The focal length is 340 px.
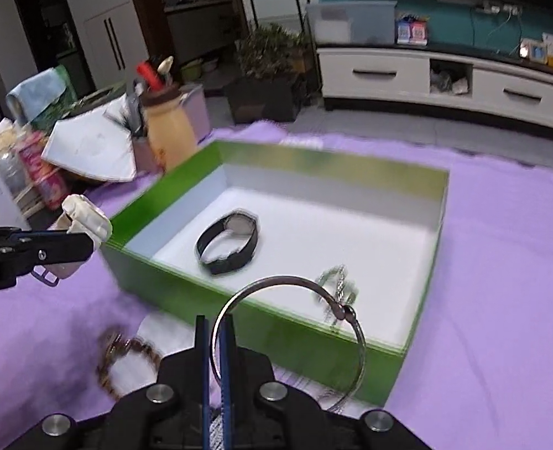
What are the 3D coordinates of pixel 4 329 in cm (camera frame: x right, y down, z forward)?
(-30.4, 11.9, 28.0)

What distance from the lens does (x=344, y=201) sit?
372 millimetres

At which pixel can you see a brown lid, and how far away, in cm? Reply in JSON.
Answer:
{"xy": [161, 96], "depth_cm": 42.1}

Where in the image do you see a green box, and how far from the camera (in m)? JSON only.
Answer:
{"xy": [166, 206], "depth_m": 0.358}

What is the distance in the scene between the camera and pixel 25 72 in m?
2.71

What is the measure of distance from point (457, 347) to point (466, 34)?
2.03m

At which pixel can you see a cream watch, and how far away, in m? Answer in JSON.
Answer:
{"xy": [85, 217], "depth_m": 0.195}

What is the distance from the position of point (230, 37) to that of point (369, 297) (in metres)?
3.98

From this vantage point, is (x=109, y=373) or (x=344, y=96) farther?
(x=344, y=96)

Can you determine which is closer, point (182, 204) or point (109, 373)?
point (109, 373)

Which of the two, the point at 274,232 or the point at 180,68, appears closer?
the point at 274,232

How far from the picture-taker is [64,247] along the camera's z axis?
173 millimetres

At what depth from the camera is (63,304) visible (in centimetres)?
30.8

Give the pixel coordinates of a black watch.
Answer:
[229,242]

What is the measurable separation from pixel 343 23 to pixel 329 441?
73.97 inches

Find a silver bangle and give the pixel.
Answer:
(354,339)

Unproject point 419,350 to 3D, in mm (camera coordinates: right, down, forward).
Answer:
(114, 93, 234)

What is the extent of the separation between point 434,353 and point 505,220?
0.21 m

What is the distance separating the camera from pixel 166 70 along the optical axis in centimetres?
46.6

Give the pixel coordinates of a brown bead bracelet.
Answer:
[132, 361]

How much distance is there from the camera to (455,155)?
462 millimetres

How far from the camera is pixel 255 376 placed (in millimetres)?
91

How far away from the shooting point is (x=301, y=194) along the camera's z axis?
39.8 centimetres
